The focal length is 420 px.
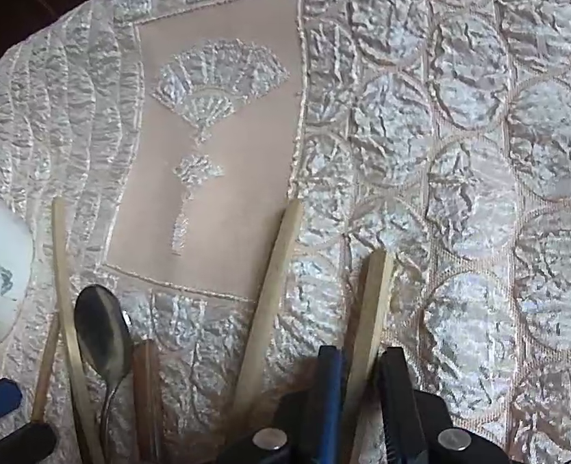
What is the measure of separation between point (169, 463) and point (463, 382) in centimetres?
11.0

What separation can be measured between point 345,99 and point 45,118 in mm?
222

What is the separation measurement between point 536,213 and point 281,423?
0.098m

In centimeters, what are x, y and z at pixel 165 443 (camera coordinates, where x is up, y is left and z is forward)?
(-7.9, 4.9, 14.2)

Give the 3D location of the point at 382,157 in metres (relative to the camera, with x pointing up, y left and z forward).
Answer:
(0.026, -0.033, 0.142)

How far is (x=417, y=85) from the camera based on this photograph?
0.140 m

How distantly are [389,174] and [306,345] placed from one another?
0.064 metres

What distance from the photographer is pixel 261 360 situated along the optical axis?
0.447 feet

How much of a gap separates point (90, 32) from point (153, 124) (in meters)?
0.089

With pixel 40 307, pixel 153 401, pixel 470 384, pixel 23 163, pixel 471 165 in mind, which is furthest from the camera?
pixel 23 163

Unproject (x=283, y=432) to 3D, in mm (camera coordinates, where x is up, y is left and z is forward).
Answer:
(-42, 2, 82)

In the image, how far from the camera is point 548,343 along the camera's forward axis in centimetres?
10.0

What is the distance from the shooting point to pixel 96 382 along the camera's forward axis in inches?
6.64

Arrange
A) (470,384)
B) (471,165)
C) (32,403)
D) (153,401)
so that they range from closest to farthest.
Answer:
(470,384), (471,165), (153,401), (32,403)

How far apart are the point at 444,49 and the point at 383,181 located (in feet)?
0.177

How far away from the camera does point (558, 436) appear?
3.43 inches

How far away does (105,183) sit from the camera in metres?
0.212

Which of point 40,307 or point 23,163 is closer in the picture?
point 40,307

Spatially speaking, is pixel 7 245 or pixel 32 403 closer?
pixel 32 403

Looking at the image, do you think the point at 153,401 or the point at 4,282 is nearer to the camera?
the point at 153,401

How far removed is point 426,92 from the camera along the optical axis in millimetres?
139

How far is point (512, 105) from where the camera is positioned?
125 millimetres

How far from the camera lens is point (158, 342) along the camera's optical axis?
0.524 ft
